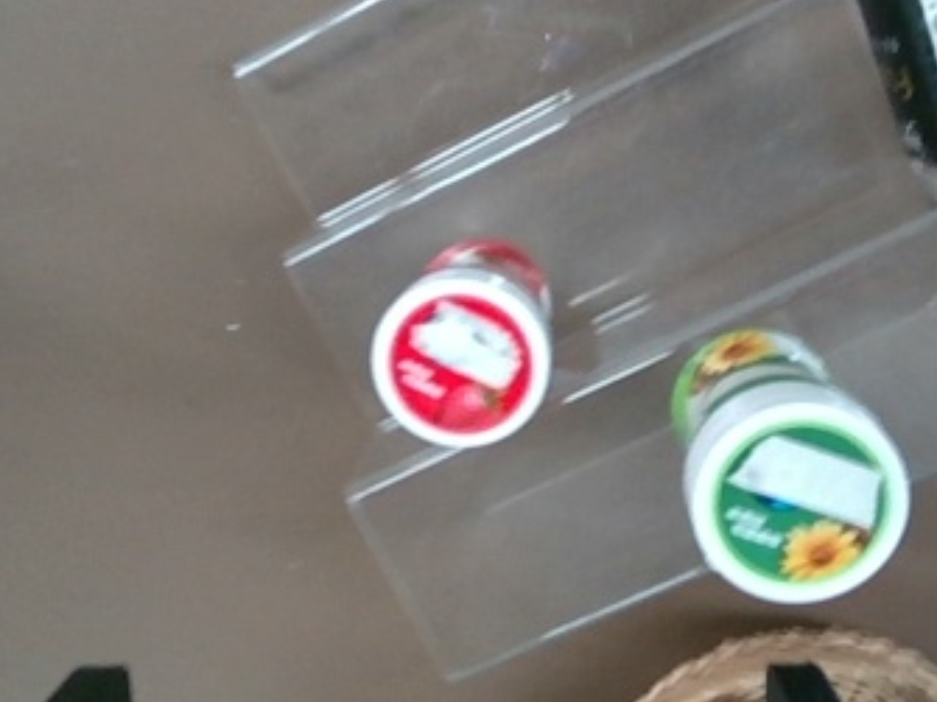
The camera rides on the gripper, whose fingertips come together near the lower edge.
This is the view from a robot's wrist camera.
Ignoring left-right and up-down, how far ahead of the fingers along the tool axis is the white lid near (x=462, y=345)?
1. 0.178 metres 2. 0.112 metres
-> 1
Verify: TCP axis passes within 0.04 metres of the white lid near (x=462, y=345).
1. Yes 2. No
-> 1
